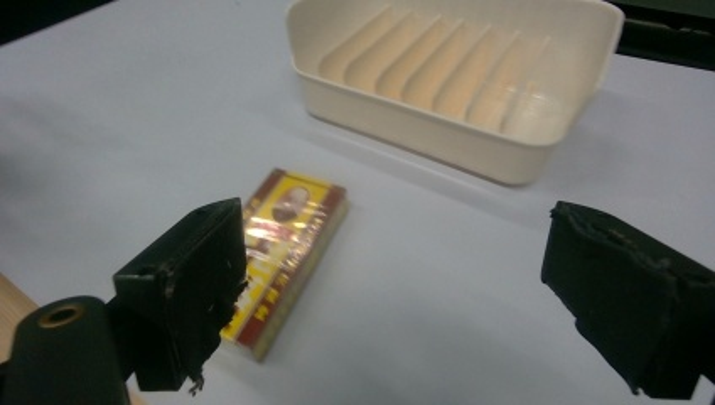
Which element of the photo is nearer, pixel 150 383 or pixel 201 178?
pixel 150 383

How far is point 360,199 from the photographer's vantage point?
11.00 inches

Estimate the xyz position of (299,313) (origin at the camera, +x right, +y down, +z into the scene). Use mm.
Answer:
(-35, 67, 222)

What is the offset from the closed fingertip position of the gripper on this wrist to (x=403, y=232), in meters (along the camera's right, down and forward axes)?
(0.024, 0.015, 0.146)

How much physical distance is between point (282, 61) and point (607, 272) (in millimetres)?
413

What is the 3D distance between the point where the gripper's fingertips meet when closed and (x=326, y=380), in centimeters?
12.6

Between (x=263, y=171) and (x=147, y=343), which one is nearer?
(x=147, y=343)

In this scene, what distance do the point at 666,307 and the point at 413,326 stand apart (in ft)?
0.538

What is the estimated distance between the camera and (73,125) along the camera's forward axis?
355 mm

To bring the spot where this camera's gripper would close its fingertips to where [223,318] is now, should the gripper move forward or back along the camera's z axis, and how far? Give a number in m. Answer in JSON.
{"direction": "back", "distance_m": 0.035}

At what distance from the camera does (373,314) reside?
0.220m

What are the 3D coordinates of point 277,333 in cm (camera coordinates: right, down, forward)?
(-4.6, 7.6, 21.2)

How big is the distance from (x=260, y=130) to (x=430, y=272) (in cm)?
20.4

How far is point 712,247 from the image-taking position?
0.240 metres

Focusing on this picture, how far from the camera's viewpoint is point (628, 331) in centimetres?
6.8

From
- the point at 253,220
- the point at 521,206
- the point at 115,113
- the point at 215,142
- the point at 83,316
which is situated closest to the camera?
the point at 83,316

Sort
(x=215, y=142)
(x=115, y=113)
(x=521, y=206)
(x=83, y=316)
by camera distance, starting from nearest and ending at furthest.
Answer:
(x=83, y=316), (x=521, y=206), (x=215, y=142), (x=115, y=113)

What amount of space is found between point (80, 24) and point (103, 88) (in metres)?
0.200

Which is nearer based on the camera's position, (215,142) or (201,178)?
(201,178)

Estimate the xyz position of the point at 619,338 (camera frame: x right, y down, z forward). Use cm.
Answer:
(5.0, 2.6, 6.9)

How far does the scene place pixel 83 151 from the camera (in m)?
0.329

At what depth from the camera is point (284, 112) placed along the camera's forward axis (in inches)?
14.00

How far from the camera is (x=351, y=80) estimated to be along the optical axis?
0.297m

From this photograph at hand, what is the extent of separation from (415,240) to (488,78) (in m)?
0.135

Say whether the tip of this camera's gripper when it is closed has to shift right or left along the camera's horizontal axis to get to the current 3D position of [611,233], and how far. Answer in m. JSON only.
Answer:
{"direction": "right", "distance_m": 0.042}

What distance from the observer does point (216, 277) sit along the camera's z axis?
0.075 m

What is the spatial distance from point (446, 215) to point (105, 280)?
0.237m
